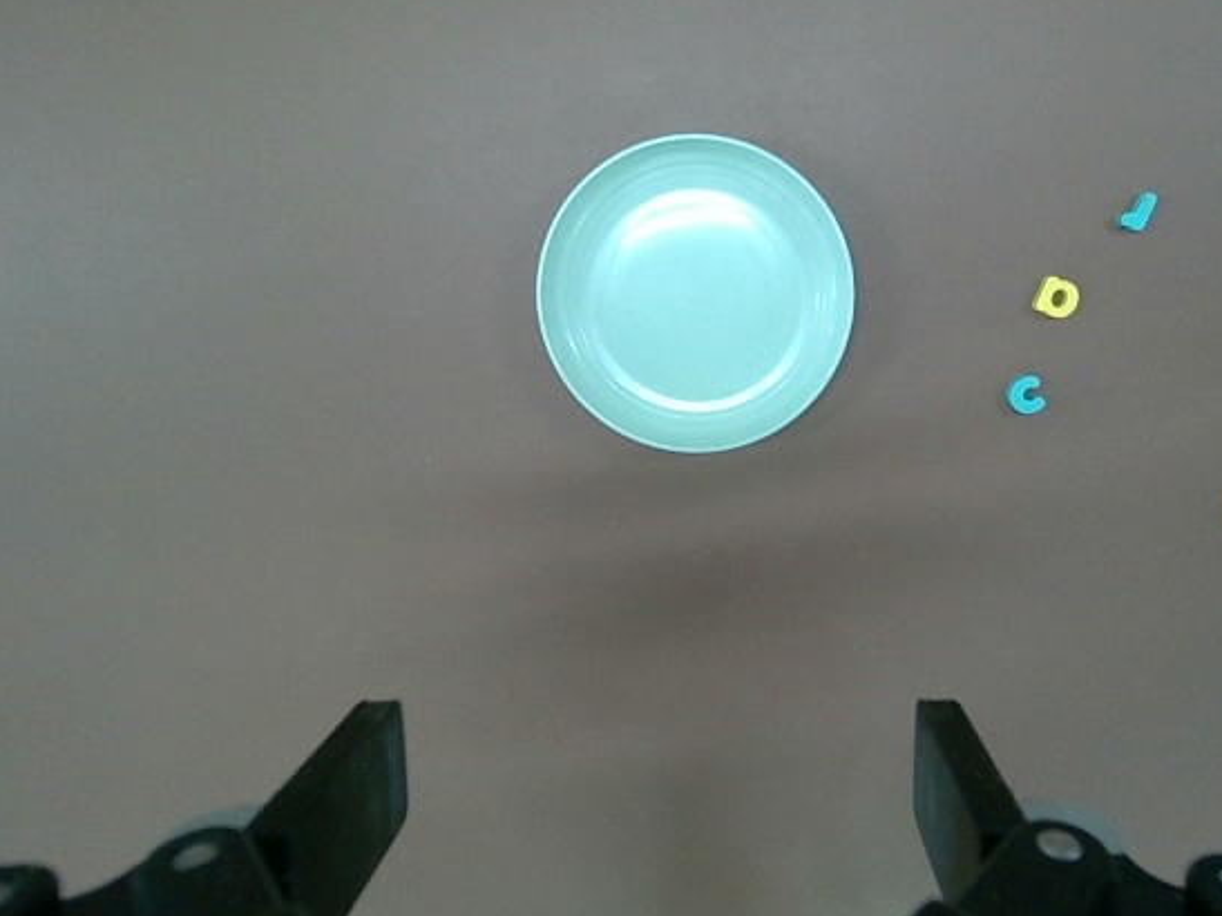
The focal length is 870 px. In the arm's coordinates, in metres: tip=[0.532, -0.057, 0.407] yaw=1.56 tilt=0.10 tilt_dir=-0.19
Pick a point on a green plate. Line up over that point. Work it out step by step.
Green plate: at (695, 291)
Going straight down, the gripper lands at: (711, 373)
Offset right in the picture ≈ -0.010 m
Offset up in the picture ≈ 0.053 m
Picture right, in the arm's axes = (cos(yaw), sin(yaw)) = (cos(1.56), sin(1.56)) = (0.011, 1.000)
Picture up, in the arm's axes = (-sin(yaw), cos(yaw)) = (-1.000, 0.011)
Move = offset right · picture right + offset up · picture up = -0.010 · (0.011, 1.000) + 0.053 · (-1.000, 0.011) = (-0.053, -0.009) m
New position = tip + move = (0.532, -0.057) + (-0.053, -0.009) = (0.479, -0.066) m
Distance to move = √((-0.053)² + (-0.009)²) = 0.054 m
Lined up to begin with (within 0.02 m)? 0.054 ≥ 0.02, so no
